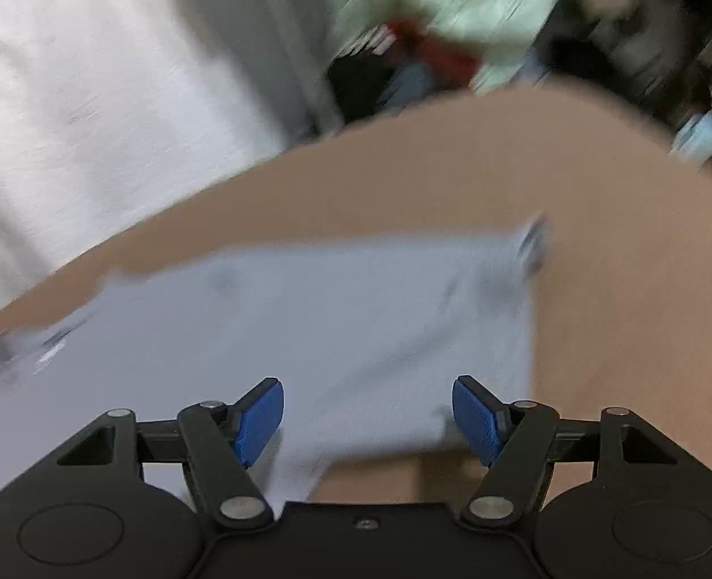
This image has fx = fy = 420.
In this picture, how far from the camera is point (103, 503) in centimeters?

5 cm

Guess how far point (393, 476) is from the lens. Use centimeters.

16 cm

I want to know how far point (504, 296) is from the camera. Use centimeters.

20 cm

